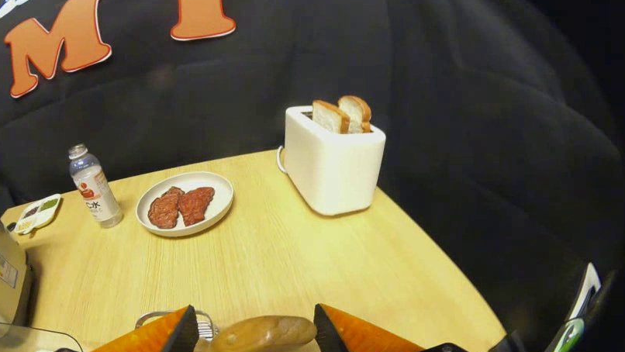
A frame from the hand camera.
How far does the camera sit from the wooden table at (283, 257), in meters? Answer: Close to 0.341 m.
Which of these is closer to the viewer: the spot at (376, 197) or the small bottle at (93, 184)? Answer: the small bottle at (93, 184)
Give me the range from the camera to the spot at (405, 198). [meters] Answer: Somewhere near 0.768 m.
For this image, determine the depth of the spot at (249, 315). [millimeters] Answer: Roughly 246 mm from the viewpoint.
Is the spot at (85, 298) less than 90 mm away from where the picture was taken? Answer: No.
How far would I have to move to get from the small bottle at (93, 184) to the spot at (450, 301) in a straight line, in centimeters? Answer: About 62.1 cm apart.
